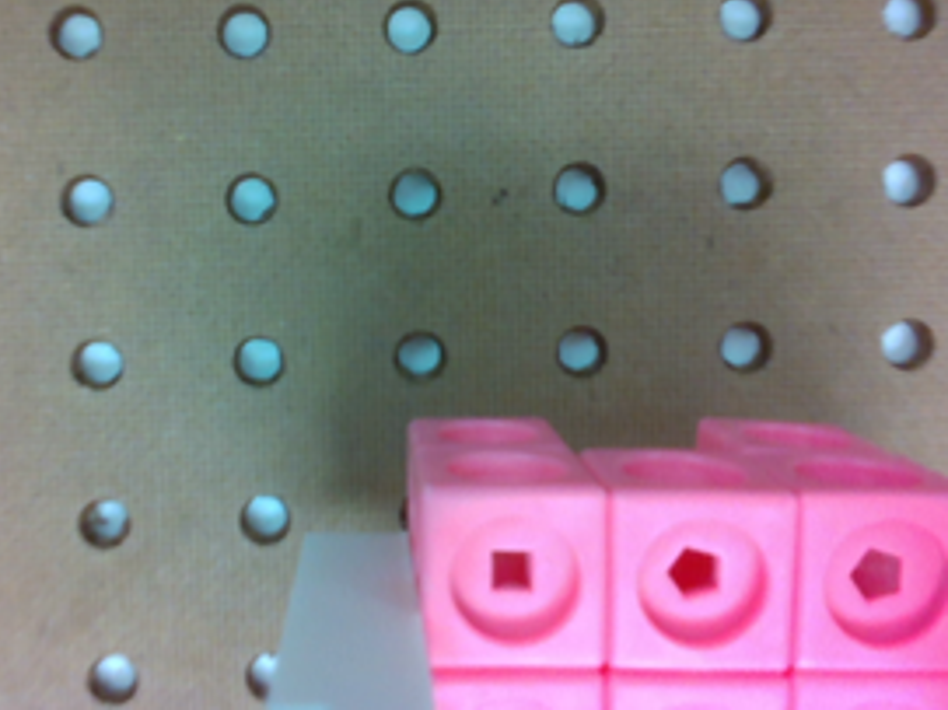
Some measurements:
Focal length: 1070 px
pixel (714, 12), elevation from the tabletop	0 mm
